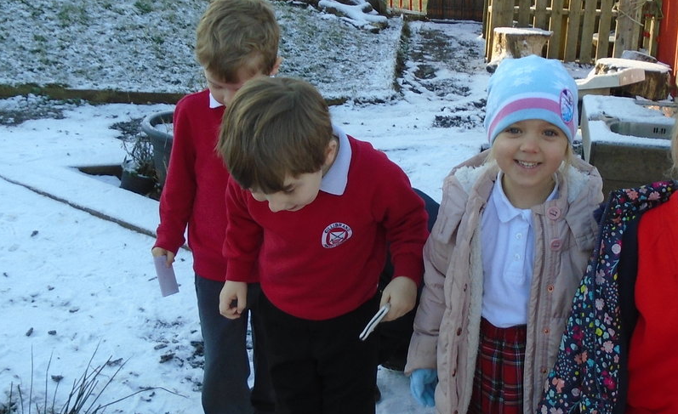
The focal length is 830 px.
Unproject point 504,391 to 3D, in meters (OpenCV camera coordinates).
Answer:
(0.40, 0.45, 1.97)

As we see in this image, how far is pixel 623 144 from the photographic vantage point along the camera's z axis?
3654 mm

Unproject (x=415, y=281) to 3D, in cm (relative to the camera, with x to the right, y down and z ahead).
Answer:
(20, 20, 215)

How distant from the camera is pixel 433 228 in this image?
6.74 feet

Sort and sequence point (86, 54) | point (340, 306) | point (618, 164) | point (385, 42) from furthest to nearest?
point (385, 42)
point (86, 54)
point (618, 164)
point (340, 306)

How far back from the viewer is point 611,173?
12.2 feet

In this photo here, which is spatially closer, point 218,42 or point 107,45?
point 218,42

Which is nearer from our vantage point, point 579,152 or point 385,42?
point 579,152

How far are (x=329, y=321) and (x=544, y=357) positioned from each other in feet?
2.00

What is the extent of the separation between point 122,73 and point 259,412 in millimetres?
6361

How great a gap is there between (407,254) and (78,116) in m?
5.75

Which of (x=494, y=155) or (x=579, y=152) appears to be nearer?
(x=494, y=155)

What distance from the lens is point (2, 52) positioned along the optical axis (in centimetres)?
850

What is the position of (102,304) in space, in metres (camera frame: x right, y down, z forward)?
(-1.09, 0.46, 3.92)

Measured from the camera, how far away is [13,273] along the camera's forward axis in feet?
14.0

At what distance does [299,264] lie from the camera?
7.20ft

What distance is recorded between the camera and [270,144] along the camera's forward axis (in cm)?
197

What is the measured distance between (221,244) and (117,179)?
3551 mm

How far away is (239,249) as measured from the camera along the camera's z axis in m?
2.34

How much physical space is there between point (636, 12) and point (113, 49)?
5636 mm

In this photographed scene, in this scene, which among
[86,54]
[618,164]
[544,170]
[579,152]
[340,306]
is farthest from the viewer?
[86,54]

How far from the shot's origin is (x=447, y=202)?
2028 millimetres

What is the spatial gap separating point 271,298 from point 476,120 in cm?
515
